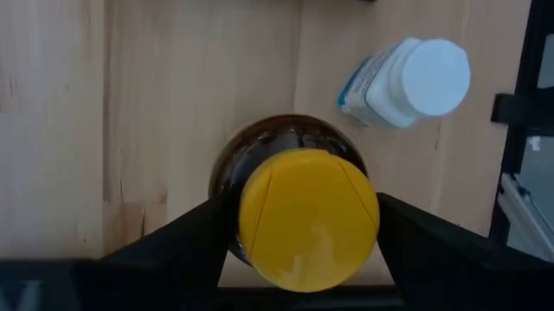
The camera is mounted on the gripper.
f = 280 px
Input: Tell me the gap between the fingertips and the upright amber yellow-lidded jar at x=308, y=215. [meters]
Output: Distance is 0.021 meters.
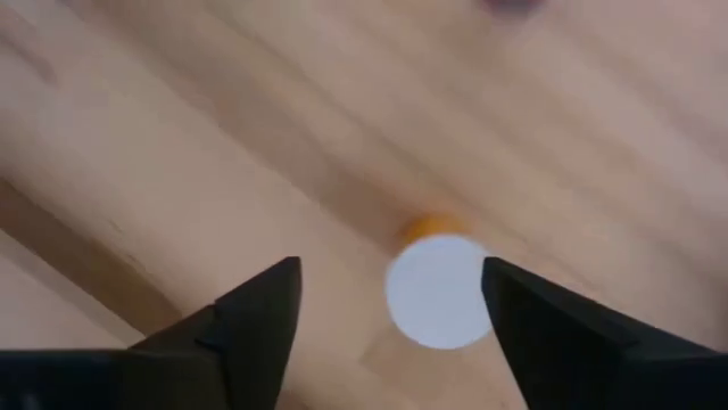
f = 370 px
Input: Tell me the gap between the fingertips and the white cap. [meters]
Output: Distance is 0.040 meters.
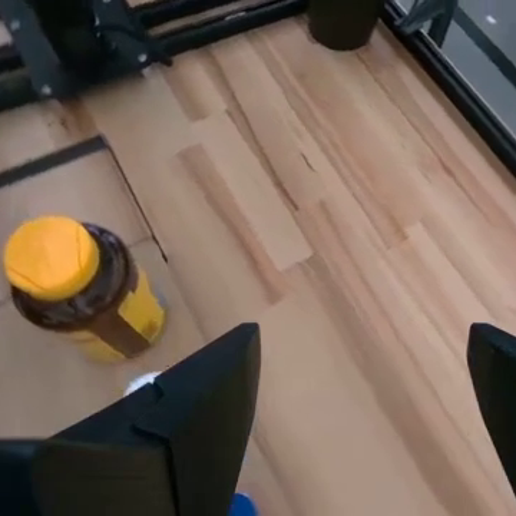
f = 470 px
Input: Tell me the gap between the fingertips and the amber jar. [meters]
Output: Distance is 0.224 meters.
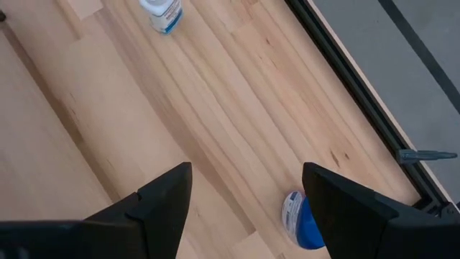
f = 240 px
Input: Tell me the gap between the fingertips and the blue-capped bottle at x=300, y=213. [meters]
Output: Distance is 0.215 meters.
